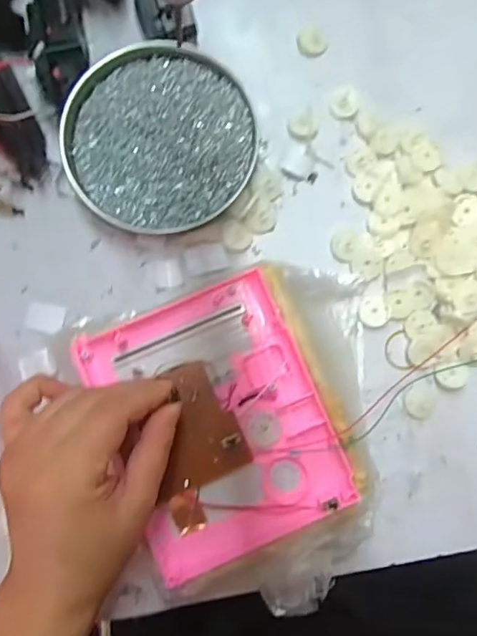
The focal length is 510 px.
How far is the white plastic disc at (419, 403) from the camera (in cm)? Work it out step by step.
Edges: (419, 382), (419, 419)
Actual size ≈ 2.7 cm
Size in the image = 419 − 382 = 37 px
Depth = focal length × actual size ÷ size in the image = 510 × 2.7 ÷ 37 = 37.2 cm
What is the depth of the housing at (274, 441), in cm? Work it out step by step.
Edges: (170, 302), (268, 546)
Actual size ≈ 17.1 cm
Size in the image = √((268 − 170)² + (546 − 302)²) = 263 px
Depth = focal length × actual size ÷ size in the image = 510 × 17.1 ÷ 263 = 33.2 cm
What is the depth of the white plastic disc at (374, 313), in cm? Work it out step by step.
Edges: (374, 295), (374, 328)
Actual size ≈ 2.4 cm
Size in the image = 328 − 295 = 33 px
Depth = focal length × actual size ÷ size in the image = 510 × 2.4 ÷ 33 = 37.1 cm
